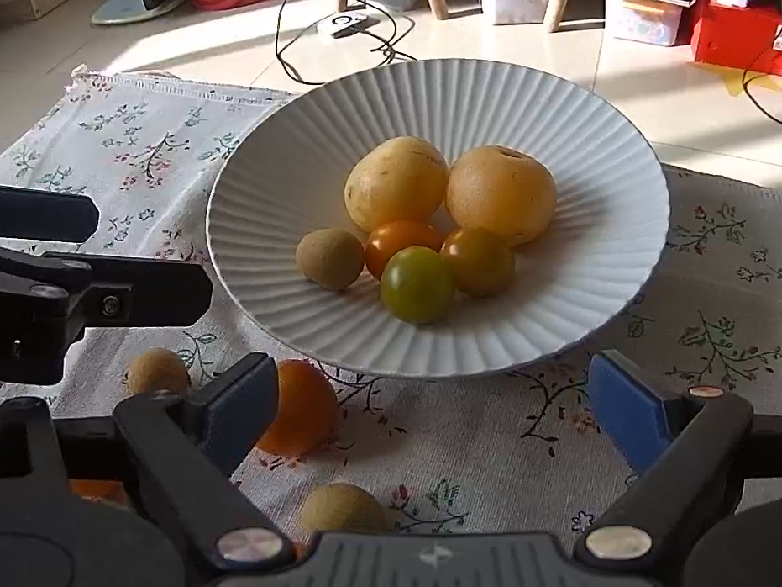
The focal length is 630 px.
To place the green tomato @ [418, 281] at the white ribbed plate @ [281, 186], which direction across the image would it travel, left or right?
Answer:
Left
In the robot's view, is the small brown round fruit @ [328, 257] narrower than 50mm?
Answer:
Yes
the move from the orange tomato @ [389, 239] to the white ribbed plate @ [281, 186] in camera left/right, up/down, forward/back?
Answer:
Left 56mm, up 24mm, forward 43mm
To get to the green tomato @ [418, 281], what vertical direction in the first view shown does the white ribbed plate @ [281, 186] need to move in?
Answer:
Down
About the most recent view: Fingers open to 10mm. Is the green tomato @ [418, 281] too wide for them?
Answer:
Yes
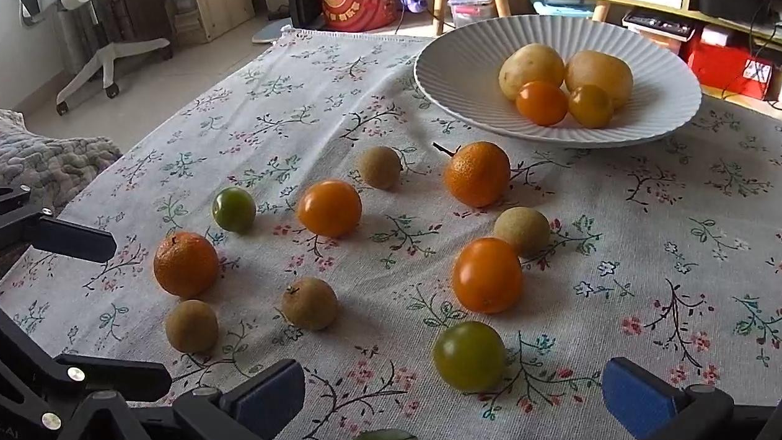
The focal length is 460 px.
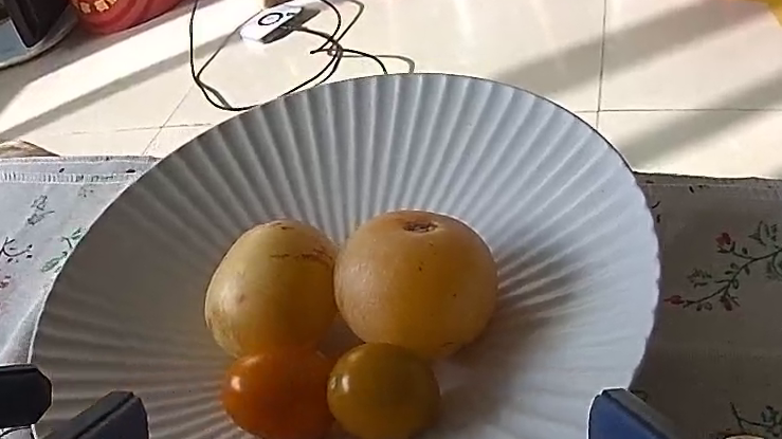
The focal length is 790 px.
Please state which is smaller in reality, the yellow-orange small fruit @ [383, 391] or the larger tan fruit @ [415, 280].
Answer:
The yellow-orange small fruit
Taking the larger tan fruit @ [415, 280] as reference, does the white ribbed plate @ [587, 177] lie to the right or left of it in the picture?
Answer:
Right
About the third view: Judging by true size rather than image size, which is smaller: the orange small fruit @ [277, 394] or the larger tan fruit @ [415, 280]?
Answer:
The orange small fruit
